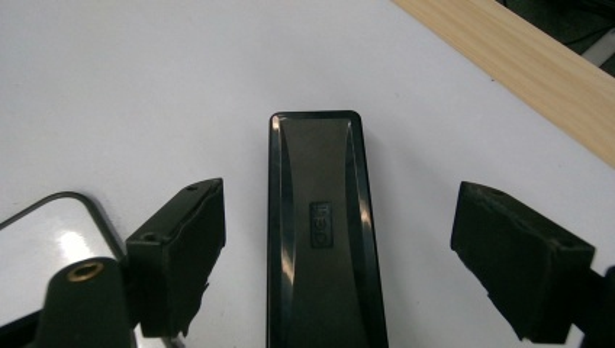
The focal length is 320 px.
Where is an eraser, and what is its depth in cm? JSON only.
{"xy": [315, 158], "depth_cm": 15.5}
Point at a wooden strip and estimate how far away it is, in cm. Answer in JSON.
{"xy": [522, 65], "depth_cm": 23.5}
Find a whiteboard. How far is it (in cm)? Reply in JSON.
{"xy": [44, 232], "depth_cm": 16.5}
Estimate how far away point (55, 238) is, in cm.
16.3
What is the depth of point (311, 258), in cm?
13.6
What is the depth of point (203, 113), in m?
0.20
